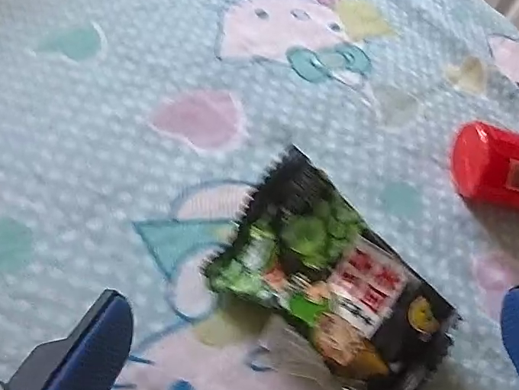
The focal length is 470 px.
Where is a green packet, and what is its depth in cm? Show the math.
Location: (301, 255)
Edge pixels: (244, 210), (432, 373)
Apparent span = √((432 − 244)² + (373 − 210)²) = 249 px
Physical span ≈ 7.7 cm
Depth = focal length × physical span ÷ apparent span = 470 × 7.7 ÷ 249 = 14.5 cm
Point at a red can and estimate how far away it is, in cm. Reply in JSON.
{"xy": [508, 169], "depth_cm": 18.0}
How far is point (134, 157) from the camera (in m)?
0.16
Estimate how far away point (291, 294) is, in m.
0.13
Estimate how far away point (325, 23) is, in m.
0.24
